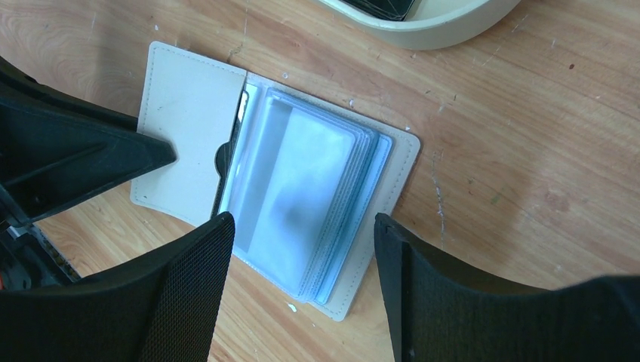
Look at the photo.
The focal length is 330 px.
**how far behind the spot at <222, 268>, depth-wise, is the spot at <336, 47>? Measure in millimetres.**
25 millimeters.

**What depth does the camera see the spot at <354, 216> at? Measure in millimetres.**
157 millimeters.

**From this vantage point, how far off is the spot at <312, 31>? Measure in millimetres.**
158 millimeters.

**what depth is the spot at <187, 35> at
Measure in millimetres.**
196 millimeters.

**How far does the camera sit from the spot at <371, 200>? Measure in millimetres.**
156 millimeters.

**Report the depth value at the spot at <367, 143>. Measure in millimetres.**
144 millimeters.

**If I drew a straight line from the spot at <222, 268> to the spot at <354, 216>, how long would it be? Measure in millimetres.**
65 millimeters.

